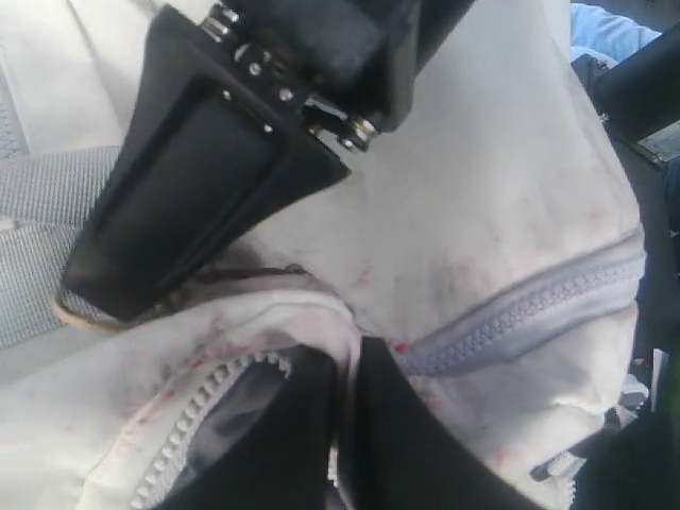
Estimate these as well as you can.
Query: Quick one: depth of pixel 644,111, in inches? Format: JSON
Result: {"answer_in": 17.2}
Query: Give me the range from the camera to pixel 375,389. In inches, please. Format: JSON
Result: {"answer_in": 3.6}
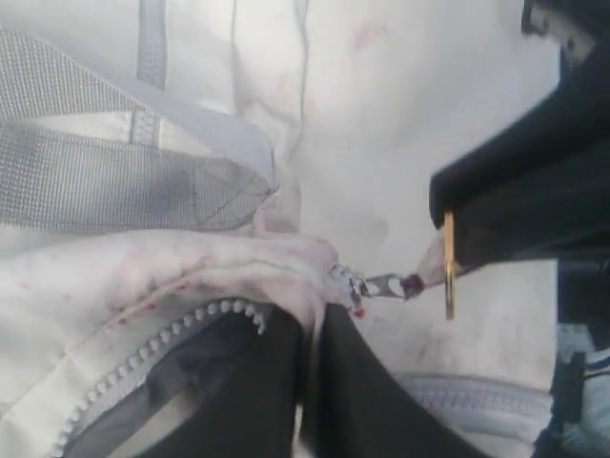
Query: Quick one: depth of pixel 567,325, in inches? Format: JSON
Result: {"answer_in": 19.0}
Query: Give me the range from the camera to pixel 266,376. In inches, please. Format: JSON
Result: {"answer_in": 3.2}
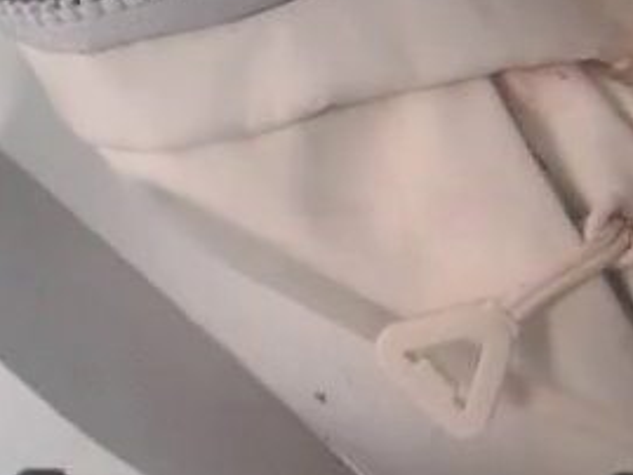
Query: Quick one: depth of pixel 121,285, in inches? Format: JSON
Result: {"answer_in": 10.1}
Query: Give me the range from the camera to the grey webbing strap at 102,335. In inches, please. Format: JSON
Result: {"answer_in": 10.0}
